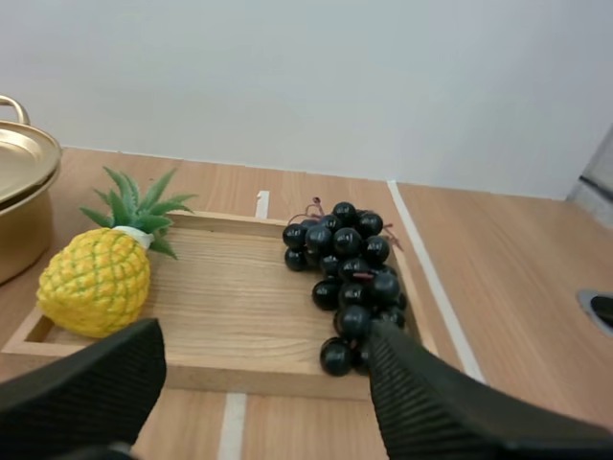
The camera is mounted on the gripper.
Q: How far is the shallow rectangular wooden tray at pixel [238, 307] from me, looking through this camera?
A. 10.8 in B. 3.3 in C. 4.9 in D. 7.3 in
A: A
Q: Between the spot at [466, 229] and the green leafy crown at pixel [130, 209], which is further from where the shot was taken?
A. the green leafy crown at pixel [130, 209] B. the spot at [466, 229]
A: B
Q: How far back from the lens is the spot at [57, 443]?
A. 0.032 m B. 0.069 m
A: B
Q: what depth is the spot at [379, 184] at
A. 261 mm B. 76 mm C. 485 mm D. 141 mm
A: C
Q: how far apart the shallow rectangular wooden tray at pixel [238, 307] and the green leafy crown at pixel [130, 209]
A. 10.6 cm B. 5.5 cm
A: A
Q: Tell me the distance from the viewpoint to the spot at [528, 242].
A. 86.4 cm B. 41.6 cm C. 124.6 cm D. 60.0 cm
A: B
